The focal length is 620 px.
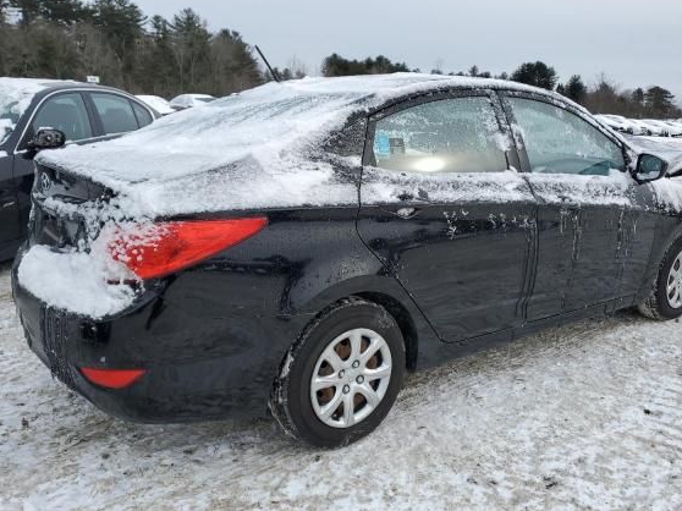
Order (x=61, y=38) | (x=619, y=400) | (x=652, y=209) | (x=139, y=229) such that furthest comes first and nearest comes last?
(x=61, y=38) → (x=652, y=209) → (x=619, y=400) → (x=139, y=229)

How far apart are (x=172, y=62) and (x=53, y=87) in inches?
2216

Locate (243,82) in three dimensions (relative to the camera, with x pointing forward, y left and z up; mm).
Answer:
(57567, 8946, 15933)

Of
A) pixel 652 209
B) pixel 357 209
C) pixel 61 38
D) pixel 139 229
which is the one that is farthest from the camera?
pixel 61 38

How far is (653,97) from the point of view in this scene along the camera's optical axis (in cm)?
7920

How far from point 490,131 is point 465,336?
41.6 inches

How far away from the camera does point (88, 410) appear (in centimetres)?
309

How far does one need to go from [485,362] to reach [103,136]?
159 inches

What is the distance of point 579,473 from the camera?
2.61 meters

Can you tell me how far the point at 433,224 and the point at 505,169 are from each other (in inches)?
25.3

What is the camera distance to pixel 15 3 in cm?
5841

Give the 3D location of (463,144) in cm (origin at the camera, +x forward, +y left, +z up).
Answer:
(307, -61, 55)

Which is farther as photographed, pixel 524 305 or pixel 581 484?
pixel 524 305

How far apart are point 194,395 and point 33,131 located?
3.74 metres

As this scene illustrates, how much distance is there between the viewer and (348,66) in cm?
5547

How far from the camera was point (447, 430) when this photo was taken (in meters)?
2.93

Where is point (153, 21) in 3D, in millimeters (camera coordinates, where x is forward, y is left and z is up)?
(65421, 19583, 24441)

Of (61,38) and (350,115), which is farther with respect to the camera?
(61,38)

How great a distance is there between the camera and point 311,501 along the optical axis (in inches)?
95.2

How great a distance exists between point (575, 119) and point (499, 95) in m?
0.66

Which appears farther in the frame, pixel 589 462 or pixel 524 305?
pixel 524 305

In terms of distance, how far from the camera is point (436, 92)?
3.05 meters

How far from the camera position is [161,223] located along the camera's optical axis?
2.19 metres
